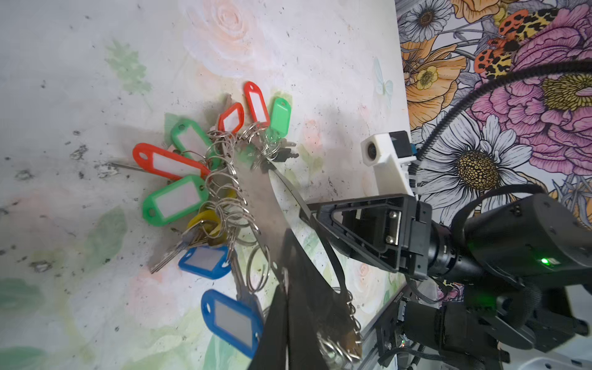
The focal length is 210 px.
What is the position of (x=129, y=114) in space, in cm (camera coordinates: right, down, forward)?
(-11.0, -4.1, 14.3)

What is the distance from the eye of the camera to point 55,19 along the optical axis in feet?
0.403

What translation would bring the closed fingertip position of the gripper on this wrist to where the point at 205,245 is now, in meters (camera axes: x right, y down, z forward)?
(-0.058, -0.006, 0.053)

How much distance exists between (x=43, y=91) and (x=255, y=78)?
6.21 inches

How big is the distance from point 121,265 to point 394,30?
741mm

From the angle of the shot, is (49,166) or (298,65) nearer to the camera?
(49,166)

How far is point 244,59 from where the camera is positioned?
21.5 centimetres

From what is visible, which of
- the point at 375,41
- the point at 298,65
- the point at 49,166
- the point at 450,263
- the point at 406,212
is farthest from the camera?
the point at 375,41

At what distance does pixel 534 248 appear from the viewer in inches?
6.33

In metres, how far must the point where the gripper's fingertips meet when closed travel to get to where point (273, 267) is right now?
0.015

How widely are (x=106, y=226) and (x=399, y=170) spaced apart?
0.829 ft

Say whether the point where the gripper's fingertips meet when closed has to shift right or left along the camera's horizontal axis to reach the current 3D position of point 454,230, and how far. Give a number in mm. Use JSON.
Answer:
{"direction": "right", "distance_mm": 176}

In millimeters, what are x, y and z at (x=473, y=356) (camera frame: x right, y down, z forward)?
(267, 241, 300)

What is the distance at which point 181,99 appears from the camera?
0.553 feet

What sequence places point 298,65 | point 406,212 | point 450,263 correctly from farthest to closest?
1. point 298,65
2. point 450,263
3. point 406,212

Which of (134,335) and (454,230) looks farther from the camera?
(454,230)

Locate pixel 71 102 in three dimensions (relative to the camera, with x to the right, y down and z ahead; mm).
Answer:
(-130, -42, 124)

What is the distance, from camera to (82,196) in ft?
0.406

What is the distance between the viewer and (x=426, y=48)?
24.87 inches

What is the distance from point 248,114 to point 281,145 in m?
0.047

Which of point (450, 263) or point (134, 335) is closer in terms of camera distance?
point (134, 335)

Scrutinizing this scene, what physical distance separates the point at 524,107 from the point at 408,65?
0.307m

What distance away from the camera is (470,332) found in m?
0.305

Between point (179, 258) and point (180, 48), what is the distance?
15.7 cm

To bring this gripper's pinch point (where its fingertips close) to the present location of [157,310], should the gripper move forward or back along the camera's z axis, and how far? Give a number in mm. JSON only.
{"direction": "forward", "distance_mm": 50}

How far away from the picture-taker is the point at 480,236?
0.638ft

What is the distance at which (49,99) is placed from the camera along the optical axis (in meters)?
0.118
